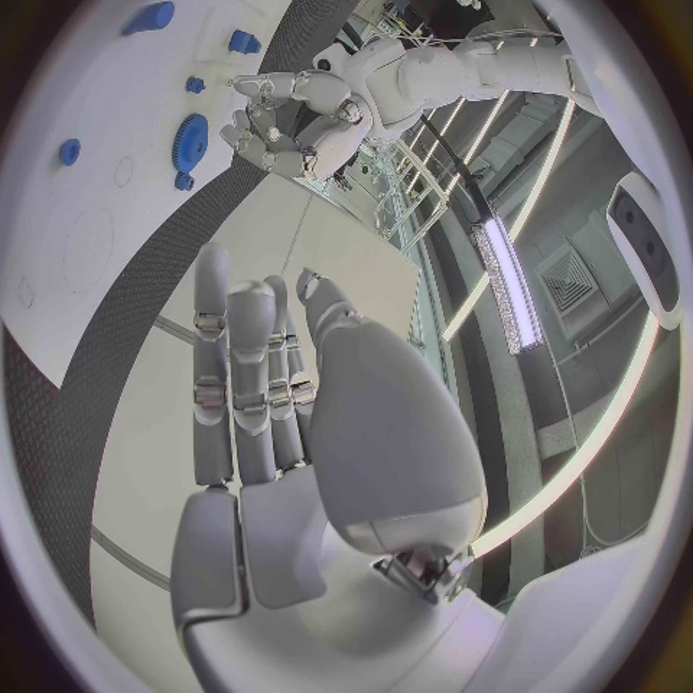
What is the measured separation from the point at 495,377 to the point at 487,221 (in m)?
1.78

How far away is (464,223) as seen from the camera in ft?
7.07

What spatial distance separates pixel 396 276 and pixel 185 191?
122.4 cm

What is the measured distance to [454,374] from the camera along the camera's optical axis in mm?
1837

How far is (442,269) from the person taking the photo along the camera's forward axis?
94.51 inches

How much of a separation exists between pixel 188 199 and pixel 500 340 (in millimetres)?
2428

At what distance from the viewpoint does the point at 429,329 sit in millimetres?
2205

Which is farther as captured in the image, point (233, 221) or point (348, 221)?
point (348, 221)

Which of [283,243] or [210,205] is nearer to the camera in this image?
[210,205]

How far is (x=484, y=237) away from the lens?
50.3 centimetres

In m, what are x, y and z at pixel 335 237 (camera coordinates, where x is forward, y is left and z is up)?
(1.102, 0.023, 0.523)

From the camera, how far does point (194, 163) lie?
16.2 cm

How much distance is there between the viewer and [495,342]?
1711mm

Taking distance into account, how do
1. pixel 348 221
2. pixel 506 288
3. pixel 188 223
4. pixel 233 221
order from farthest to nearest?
1. pixel 348 221
2. pixel 233 221
3. pixel 506 288
4. pixel 188 223

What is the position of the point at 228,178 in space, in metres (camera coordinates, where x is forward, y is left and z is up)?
(0.311, 0.233, 0.283)

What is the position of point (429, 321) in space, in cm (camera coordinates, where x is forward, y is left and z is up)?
(221.7, -109.6, 24.1)

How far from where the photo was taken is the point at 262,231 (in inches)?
37.20

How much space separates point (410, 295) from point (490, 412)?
1.42 metres

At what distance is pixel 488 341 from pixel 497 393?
1.564 ft

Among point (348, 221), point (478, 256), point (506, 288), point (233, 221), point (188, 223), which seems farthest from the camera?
point (478, 256)

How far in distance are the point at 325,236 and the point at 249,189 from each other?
0.65 meters

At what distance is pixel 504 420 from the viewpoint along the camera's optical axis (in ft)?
4.92

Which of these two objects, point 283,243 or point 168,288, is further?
point 283,243
